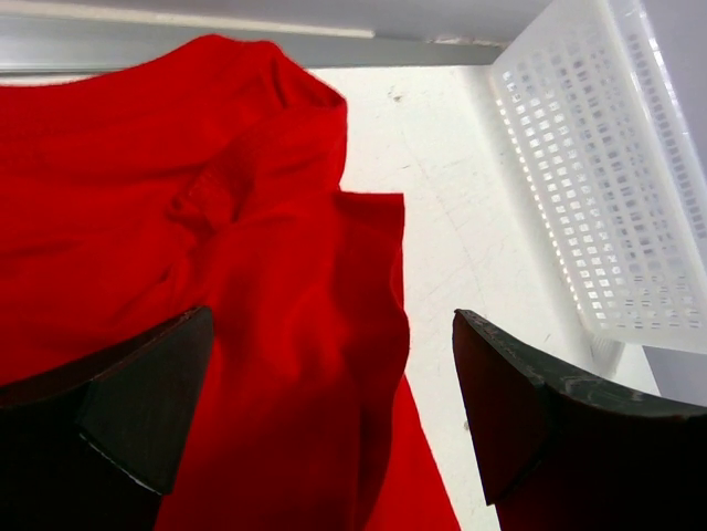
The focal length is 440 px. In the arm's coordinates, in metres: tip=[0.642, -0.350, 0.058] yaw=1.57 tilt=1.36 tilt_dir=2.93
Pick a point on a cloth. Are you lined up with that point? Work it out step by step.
Cloth: pixel (170, 183)
Spot straight below the gripper: (281, 332)
Offset right in the picture ~ -0.049 m
Offset up in the picture ~ 0.050 m
Picture right, in the arm's axes = (cos(yaw), sin(yaw)) = (cos(1.57), sin(1.57)) = (0.001, 1.000)
Picture up, in the arm's axes = (-sin(yaw), cos(yaw)) = (-1.000, 0.001)
Move = offset right * picture right + offset up * picture up = -0.049 * (0.001, 1.000) + 0.050 * (-1.000, 0.001) = (-0.050, -0.049) m
Target = tip + move = (0.642, -0.350) + (-0.050, -0.049) = (0.592, -0.399) m
Distance to move = sqrt((-0.050)**2 + (-0.049)**2) = 0.070 m
Lined up (within 0.02 m)? 0.070 >= 0.02, so no
